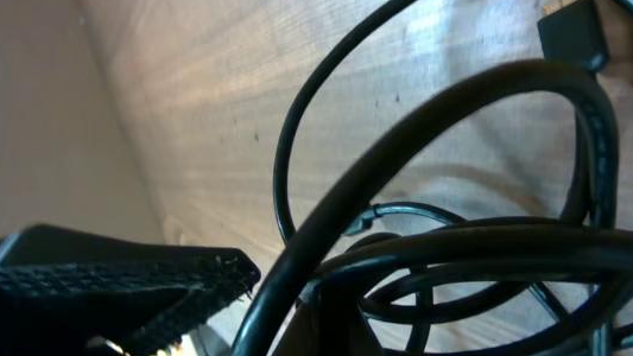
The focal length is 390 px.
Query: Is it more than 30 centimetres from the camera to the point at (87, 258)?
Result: Nope.
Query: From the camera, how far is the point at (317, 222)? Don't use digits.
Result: Six centimetres.
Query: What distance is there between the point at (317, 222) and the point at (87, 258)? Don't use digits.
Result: Nine centimetres.
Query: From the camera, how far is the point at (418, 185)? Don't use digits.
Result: Nineteen centimetres.
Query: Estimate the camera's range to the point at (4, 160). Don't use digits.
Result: Sixty-five centimetres.
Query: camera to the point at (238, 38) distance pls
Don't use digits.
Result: Twenty-eight centimetres.
